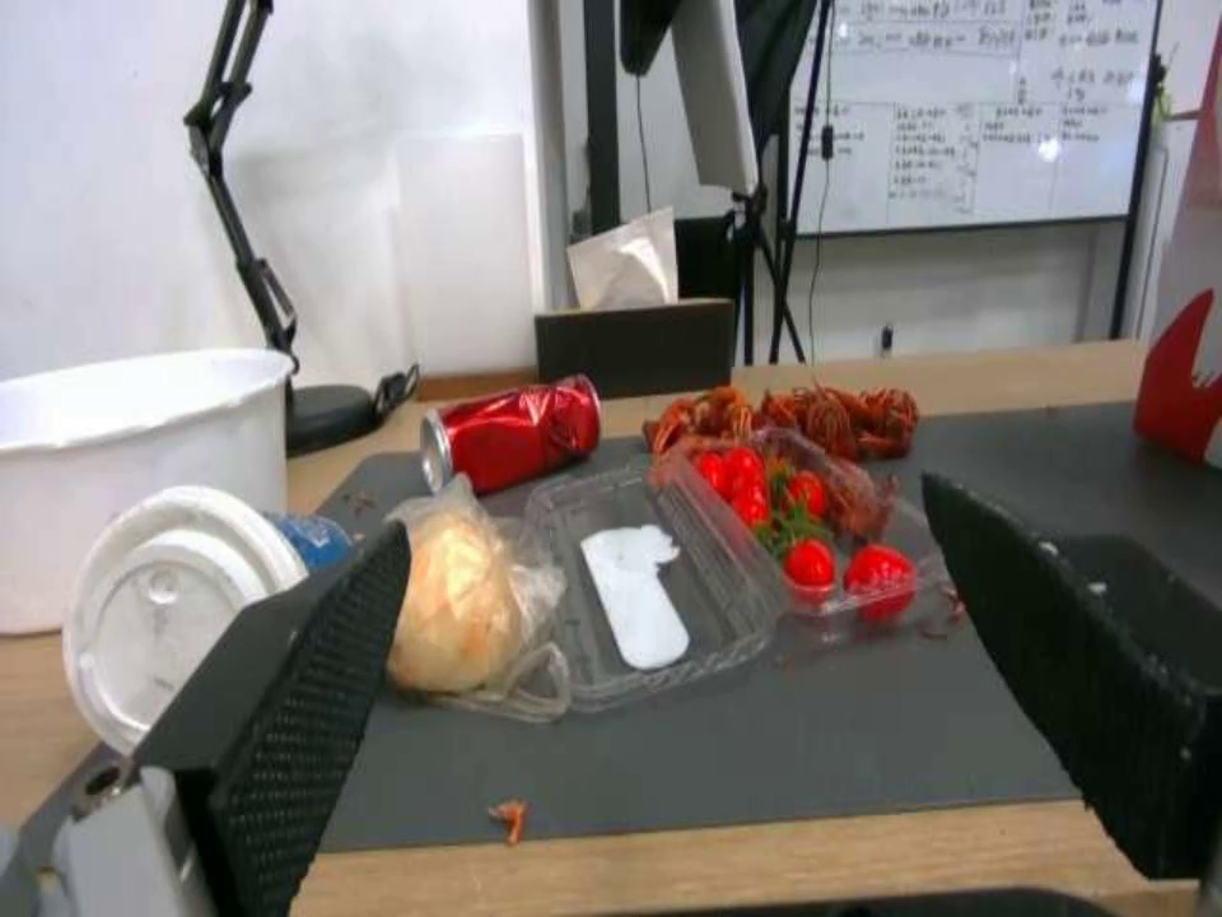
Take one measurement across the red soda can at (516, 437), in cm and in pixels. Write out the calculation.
True size ≈ 13.5 cm
Edge pixels: (445, 457), (600, 414)
Size in the image = √((600 - 445)² + (457 - 414)²) = 161 px
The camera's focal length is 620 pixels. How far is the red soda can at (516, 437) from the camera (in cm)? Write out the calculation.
Depth = focal length × true size / size in the image = 620 × 13.5 / 161 = 52.0 cm
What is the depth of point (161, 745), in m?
0.068
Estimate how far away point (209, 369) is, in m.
0.517
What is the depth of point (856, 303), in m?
2.778
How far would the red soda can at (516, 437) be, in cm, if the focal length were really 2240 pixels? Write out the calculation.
Depth = focal length × true size / size in the image = 2240 × 13.5 / 161 = 187.8 cm
